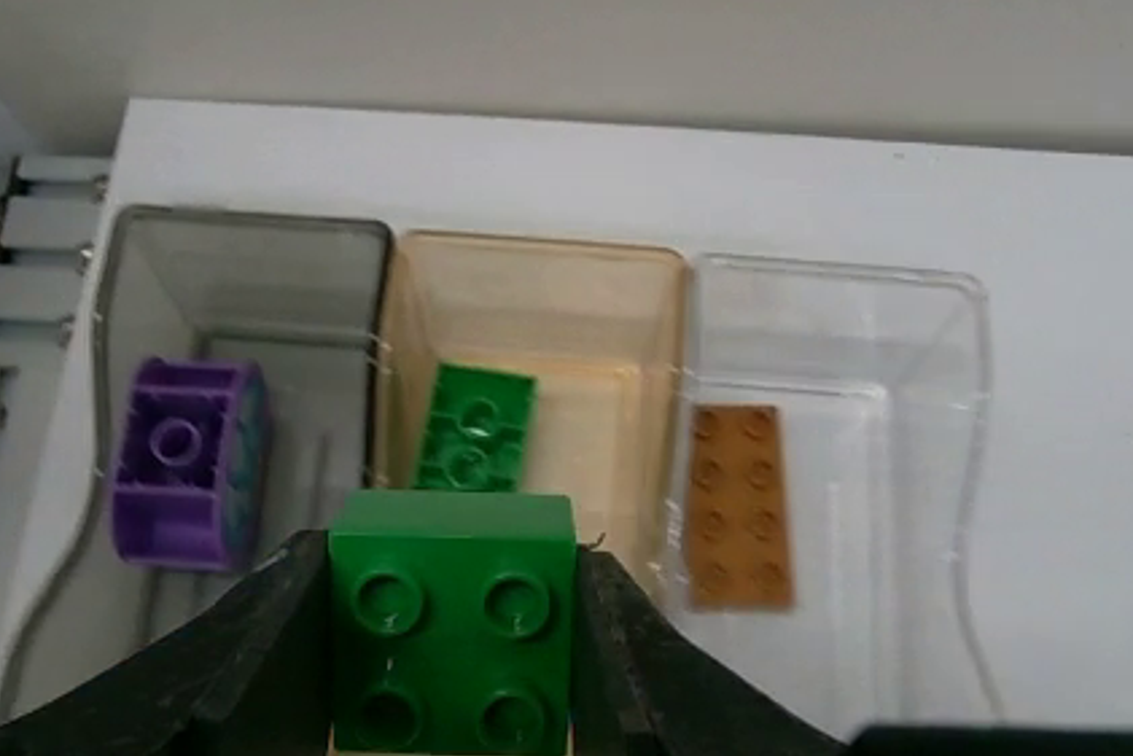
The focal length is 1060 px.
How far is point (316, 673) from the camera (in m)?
0.13
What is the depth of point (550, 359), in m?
0.34
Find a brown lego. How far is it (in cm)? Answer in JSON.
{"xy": [738, 499], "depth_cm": 31.9}
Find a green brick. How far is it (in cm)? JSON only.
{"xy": [450, 579], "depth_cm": 13.0}
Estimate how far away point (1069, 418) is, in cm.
34.0
